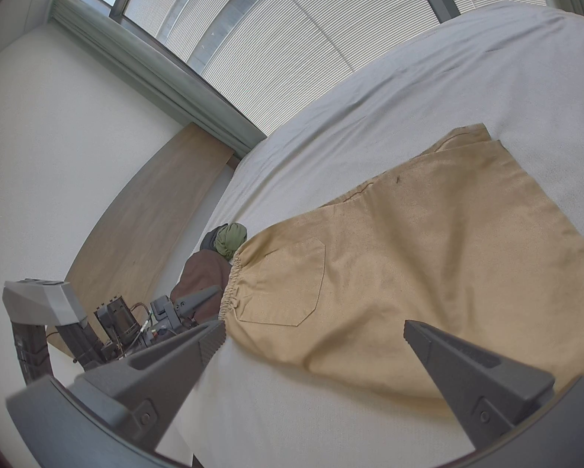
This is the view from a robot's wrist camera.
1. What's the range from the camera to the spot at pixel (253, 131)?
1.231 metres.
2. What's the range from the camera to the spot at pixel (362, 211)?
0.239 metres.
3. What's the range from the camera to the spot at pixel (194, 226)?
1.056 metres.
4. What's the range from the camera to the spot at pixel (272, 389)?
0.213 metres.
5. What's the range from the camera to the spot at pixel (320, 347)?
0.165 metres.
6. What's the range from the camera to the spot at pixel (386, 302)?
0.148 metres.
